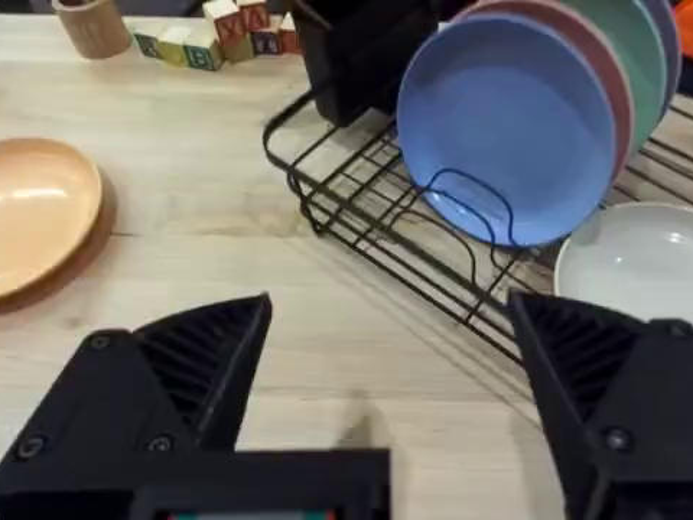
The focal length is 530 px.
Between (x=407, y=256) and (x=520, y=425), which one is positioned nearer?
(x=520, y=425)

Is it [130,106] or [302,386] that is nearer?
[302,386]

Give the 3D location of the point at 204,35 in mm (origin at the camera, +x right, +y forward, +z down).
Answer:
(-152, 574, -241)

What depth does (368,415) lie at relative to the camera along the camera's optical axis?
1.233 feet

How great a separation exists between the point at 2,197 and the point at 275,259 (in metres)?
0.266

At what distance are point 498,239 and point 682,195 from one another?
0.184 m

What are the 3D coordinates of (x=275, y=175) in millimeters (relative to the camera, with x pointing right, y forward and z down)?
(-67, 501, -80)

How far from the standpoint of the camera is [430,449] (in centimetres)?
36.1

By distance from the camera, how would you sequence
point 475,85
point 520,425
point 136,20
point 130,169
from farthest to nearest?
point 136,20, point 130,169, point 475,85, point 520,425

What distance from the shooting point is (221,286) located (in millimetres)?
439

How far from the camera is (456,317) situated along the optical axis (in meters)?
0.389

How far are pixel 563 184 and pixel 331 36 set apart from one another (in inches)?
8.25

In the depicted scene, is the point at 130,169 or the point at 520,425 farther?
the point at 130,169

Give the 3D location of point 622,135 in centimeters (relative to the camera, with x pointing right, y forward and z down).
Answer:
(18.6, 34.2, -8.4)

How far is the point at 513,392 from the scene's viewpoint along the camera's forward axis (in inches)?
14.87

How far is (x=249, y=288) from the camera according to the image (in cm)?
43.7

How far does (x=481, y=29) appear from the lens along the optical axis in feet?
1.171

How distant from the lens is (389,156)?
0.505 metres

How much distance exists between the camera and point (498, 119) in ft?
1.300

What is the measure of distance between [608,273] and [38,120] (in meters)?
0.563

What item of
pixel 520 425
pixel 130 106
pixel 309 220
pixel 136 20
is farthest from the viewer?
pixel 136 20

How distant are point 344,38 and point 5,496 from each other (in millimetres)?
382

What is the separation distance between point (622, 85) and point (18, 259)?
48.8 centimetres
